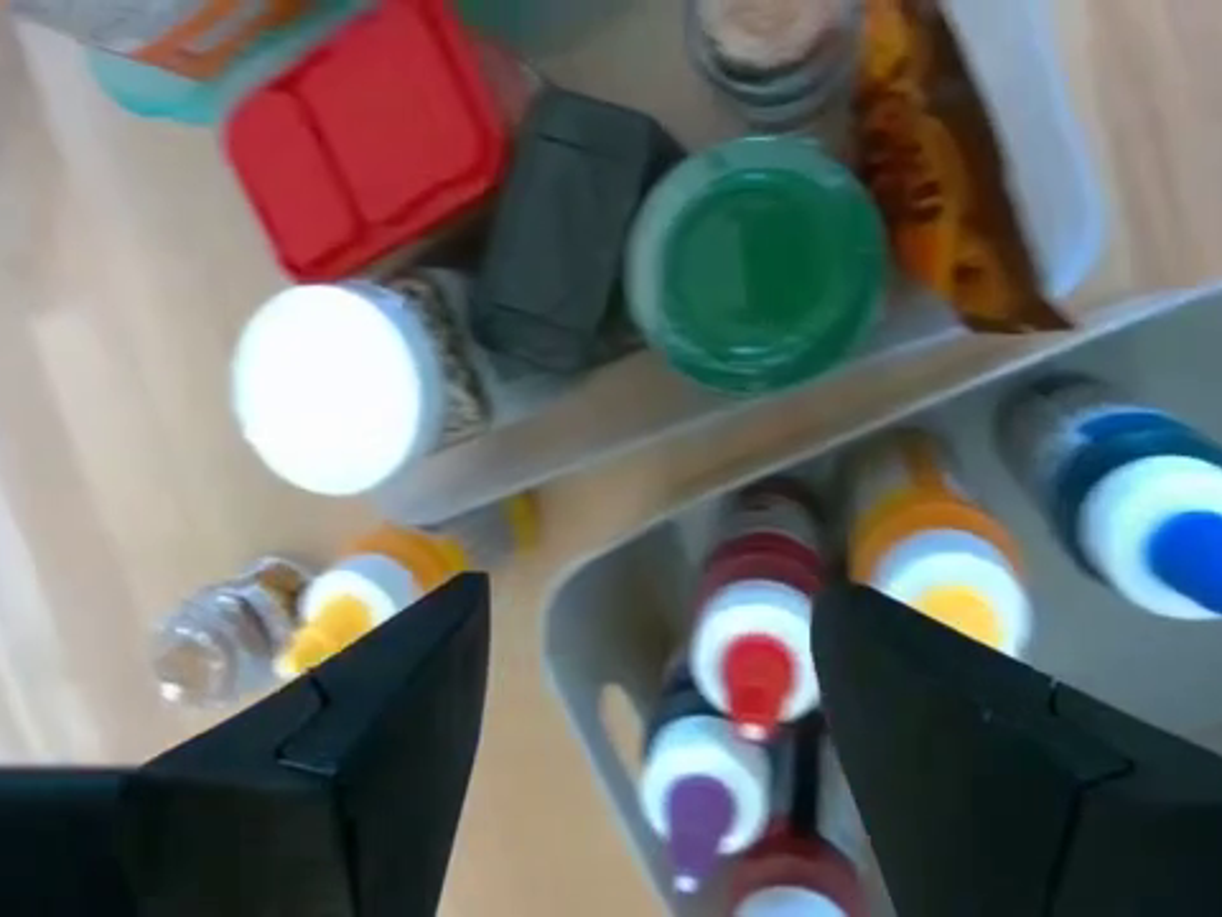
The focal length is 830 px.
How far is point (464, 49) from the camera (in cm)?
17.7
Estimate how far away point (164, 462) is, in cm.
32.4
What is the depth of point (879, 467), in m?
0.214
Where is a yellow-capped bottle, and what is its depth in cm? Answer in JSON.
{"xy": [350, 612], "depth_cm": 19.3}
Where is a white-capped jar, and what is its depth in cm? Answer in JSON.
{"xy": [342, 383], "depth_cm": 17.3}
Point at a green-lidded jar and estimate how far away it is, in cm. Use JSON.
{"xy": [754, 255], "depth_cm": 14.5}
